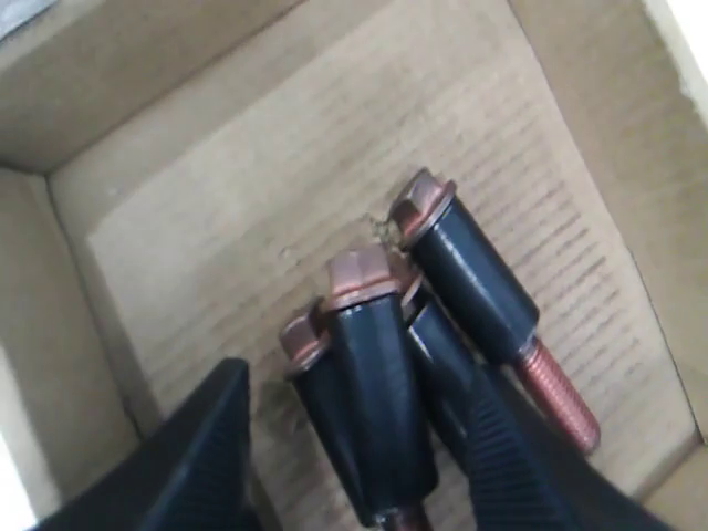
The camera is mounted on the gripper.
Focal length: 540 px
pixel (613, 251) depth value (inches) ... 6.0
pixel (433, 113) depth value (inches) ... 5.8
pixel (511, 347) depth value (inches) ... 5.1
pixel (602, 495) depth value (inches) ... 3.3
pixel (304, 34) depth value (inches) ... 5.7
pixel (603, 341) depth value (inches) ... 5.9
